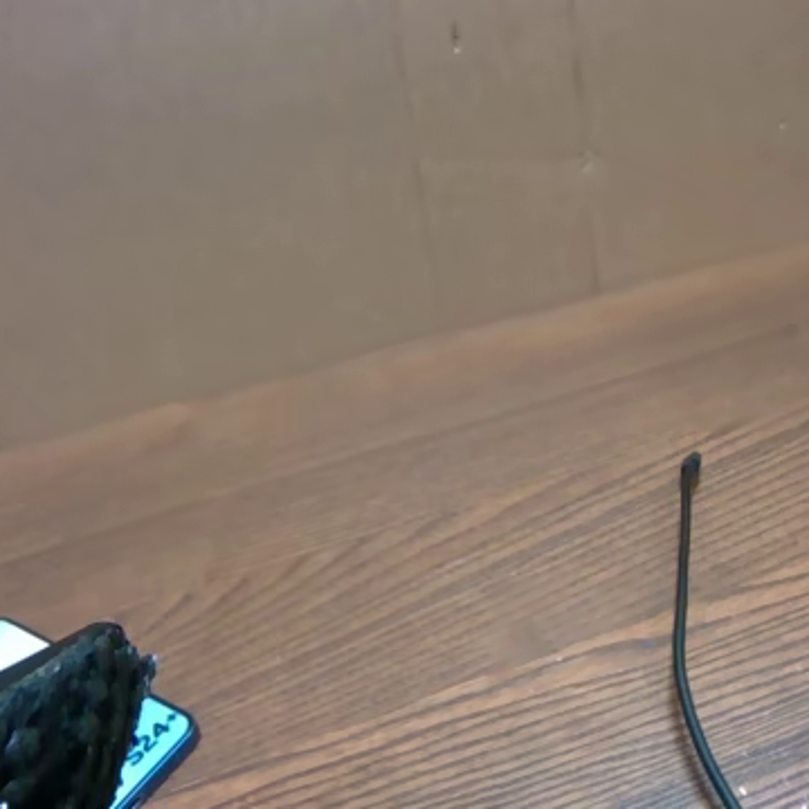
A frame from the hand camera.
Operator: how far till the fingertips are even with the phone at pixel (5, 641)
Answer in inches. Return JSON.
Robot: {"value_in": 7.7}
Operator: Looking at this frame, should the TCP go left to align with the phone at pixel (5, 641)? Return JSON.
Robot: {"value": true}
